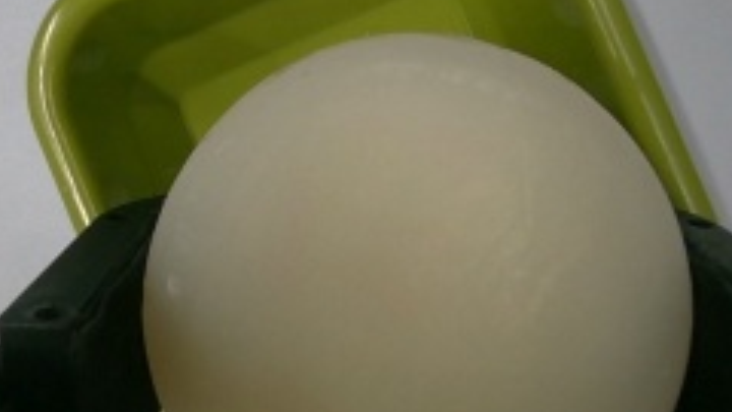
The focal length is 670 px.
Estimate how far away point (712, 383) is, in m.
0.07
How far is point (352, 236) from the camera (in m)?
0.07
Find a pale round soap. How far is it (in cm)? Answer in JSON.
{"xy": [419, 288], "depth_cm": 6.5}
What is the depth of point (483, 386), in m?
0.07
